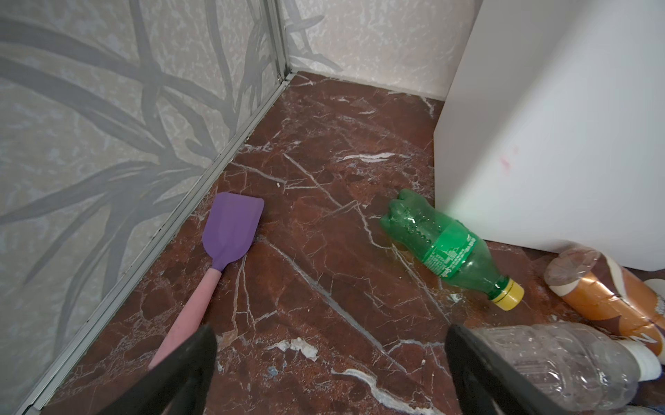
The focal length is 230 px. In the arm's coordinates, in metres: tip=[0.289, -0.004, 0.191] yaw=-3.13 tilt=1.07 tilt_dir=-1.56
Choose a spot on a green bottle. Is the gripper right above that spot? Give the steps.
Green bottle: at (444, 245)
Going straight down, the gripper lands at: (328, 363)
Gap right in the image ≈ 0.126 m
Gap up in the image ≈ 0.098 m
Image right, in the arm's axes = (cos(yaw), sin(yaw)) = (cos(-3.13), sin(-3.13)) = (-1.000, -0.012)
Image up, in the arm's axes = (-sin(yaw), cos(yaw)) = (0.012, -1.000)
Move = gap right · image right + gap up · image up = 0.126 · (-1.000, -0.012) + 0.098 · (0.012, -1.000) = (-0.125, -0.100) m
New position = tip + move = (0.289, -0.004) + (-0.125, -0.100) = (0.164, -0.104) m
Length of the move = √((-0.125)² + (-0.100)²) = 0.160 m
Lined up (within 0.02 m)? 0.160 ≥ 0.02, so no
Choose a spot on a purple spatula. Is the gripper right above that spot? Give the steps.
Purple spatula: at (232, 223)
Going straight down, the gripper lands at: (328, 363)
Gap right in the image ≈ -0.128 m
Gap up in the image ≈ 0.148 m
Image right, in the arm's axes = (cos(yaw), sin(yaw)) = (cos(-3.13), sin(-3.13)) = (-1.000, -0.012)
Image up, in the arm's axes = (-sin(yaw), cos(yaw)) = (0.012, -1.000)
Move = gap right · image right + gap up · image up = -0.128 · (-1.000, -0.012) + 0.148 · (0.012, -1.000) = (0.130, -0.146) m
New position = tip + move = (0.289, -0.004) + (0.130, -0.146) = (0.419, -0.150) m
Length of the move = √(0.130² + (-0.146)²) = 0.195 m
Lined up (within 0.02 m)? 0.195 ≥ 0.02, so no
